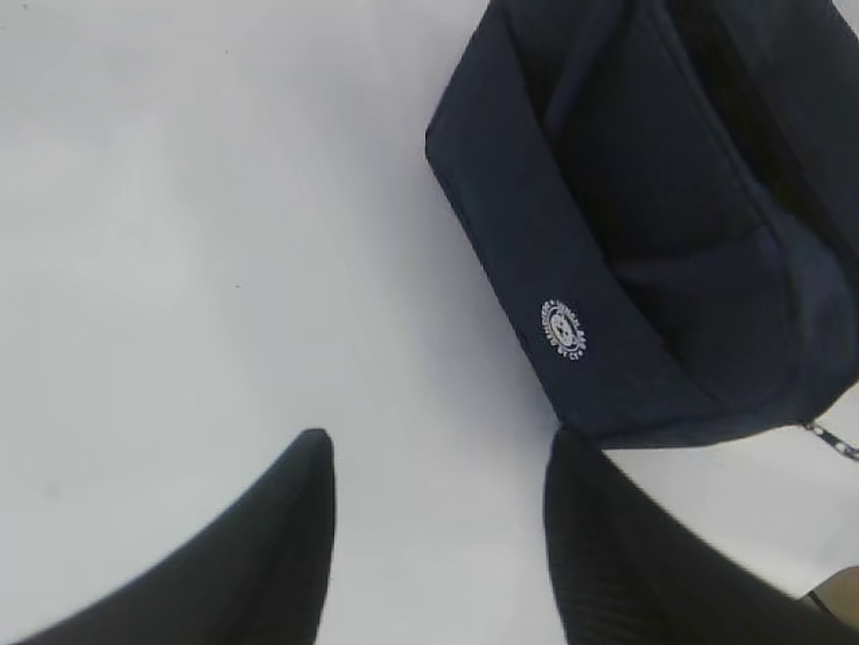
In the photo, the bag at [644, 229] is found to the right of the gripper.
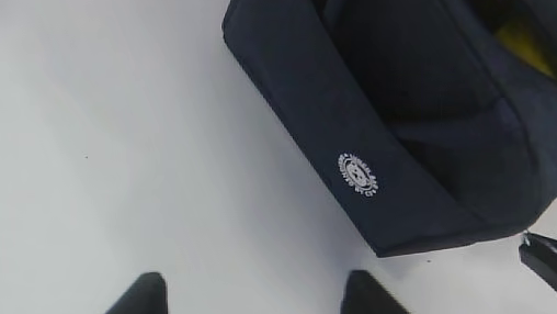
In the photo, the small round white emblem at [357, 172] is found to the right of the gripper.
